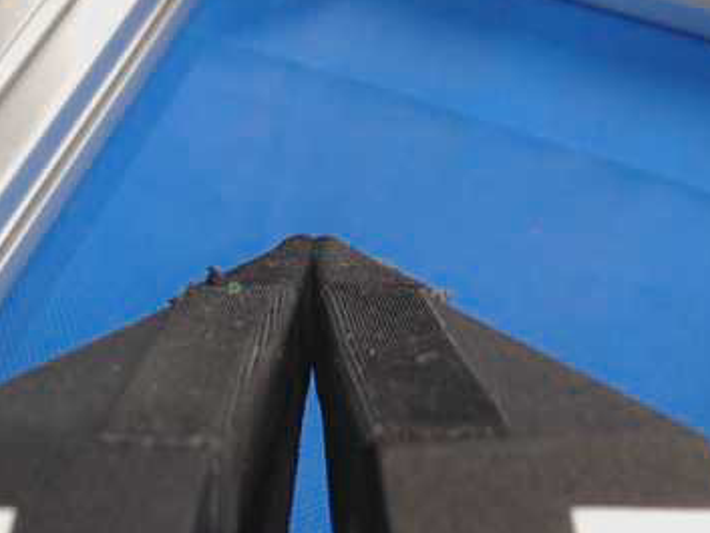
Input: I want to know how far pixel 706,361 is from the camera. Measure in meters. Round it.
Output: 0.26 m.
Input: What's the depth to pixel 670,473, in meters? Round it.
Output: 0.08 m.
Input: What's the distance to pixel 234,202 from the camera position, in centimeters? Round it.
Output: 28 cm.
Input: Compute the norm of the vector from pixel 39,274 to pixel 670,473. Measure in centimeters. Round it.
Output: 20 cm.
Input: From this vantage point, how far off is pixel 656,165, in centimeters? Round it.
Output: 29 cm.
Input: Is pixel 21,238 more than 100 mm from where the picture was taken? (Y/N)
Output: Y.
